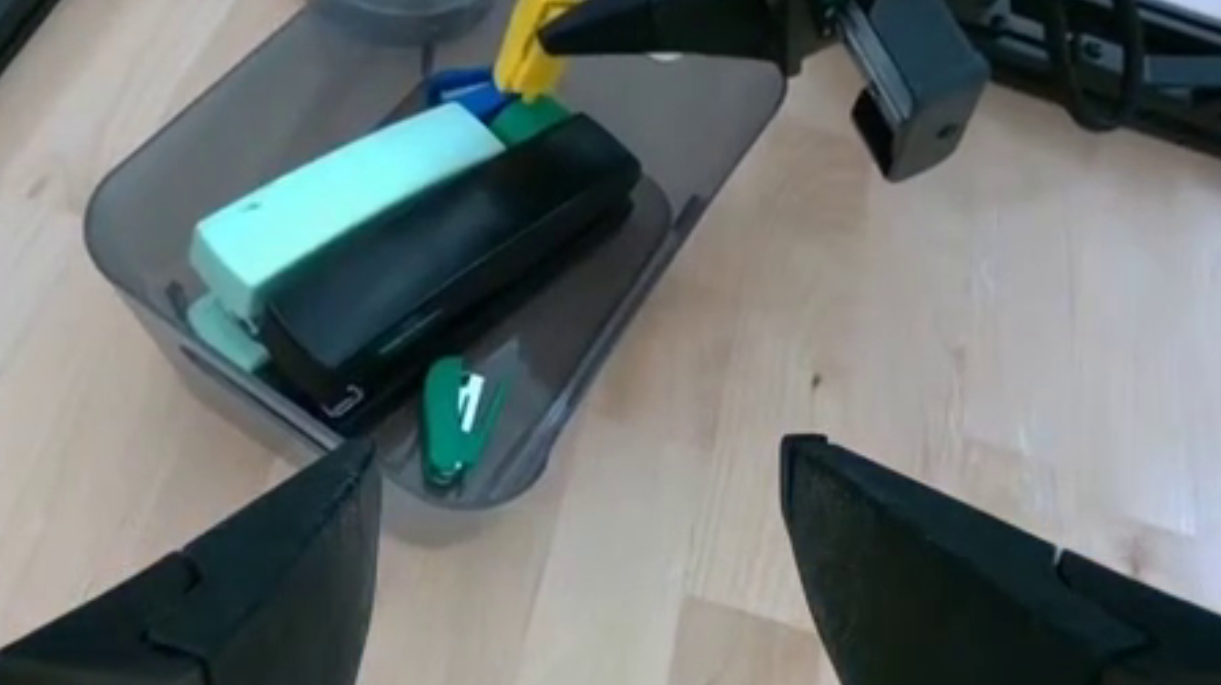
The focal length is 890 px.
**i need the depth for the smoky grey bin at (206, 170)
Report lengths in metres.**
about 0.255 m

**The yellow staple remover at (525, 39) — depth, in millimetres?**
about 287 mm

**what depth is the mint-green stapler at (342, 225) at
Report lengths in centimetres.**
about 26.4 cm

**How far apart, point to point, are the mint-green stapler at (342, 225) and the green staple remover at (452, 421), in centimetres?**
about 7.1 cm

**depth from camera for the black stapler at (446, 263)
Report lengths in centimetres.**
about 26.4 cm

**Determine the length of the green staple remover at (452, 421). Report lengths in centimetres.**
about 3.9 cm

